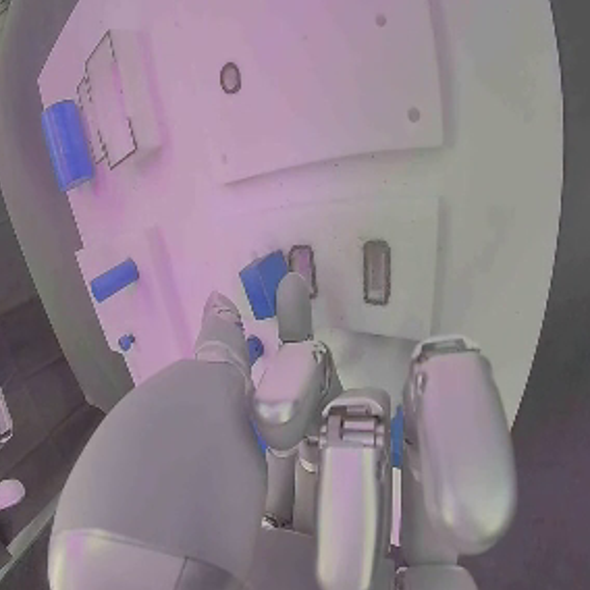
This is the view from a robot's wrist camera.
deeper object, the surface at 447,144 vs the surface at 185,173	the surface at 185,173
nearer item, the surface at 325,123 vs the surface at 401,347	the surface at 325,123
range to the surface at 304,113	11.3 cm
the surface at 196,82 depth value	13.0 cm
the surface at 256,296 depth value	12.8 cm
